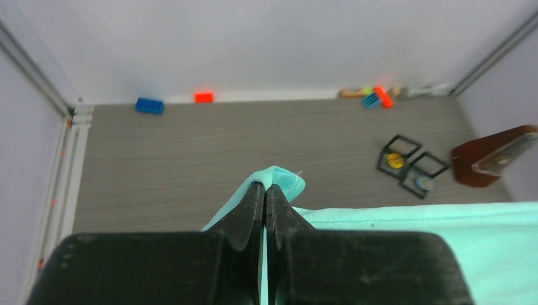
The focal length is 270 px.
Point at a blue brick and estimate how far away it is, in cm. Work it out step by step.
Position in the image: (150, 105)
Edge pixels: (135, 103), (164, 108)
Size in the image = √((164 − 135)² + (108 − 103)²) = 29 px
Real size ≈ 7.3 cm
Distance from the camera = focal length × real size ÷ size in the image = 270 × 7.3 ÷ 29 = 68.0 cm
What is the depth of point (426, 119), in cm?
84.6
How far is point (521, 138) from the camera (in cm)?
61.0
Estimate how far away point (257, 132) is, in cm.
74.0
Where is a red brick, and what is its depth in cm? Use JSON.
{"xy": [203, 96], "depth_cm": 75.8}
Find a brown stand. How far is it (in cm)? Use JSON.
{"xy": [468, 156], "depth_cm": 72.6}
